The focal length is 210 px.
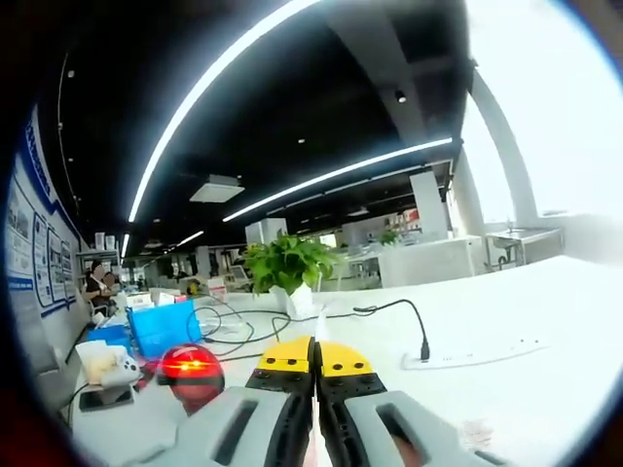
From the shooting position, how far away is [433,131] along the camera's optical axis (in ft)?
9.644

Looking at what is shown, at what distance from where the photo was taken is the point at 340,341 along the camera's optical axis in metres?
0.463

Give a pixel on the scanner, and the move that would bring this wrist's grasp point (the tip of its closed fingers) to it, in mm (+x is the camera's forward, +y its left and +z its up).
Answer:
[192,371], offset (50, 175, -109)

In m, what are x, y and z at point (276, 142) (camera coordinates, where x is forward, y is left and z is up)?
(2.874, 0.723, 1.502)

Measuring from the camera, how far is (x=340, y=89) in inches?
78.31

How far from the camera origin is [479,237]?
6.895 ft

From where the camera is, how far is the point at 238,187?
375.8 cm

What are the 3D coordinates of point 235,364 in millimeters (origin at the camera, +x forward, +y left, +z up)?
(388, 209, -294)

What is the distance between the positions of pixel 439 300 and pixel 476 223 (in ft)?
13.767

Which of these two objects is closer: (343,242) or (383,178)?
(383,178)

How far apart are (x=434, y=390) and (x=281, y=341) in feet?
1.386

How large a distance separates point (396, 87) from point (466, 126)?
65.40 inches

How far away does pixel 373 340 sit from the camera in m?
0.435

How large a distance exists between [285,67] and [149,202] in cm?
403.8

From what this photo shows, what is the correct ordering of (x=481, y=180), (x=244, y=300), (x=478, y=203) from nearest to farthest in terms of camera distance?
(x=244, y=300)
(x=481, y=180)
(x=478, y=203)

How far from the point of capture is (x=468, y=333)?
32.1 cm

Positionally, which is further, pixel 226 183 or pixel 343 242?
pixel 343 242

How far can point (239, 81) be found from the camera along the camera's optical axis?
156.3cm
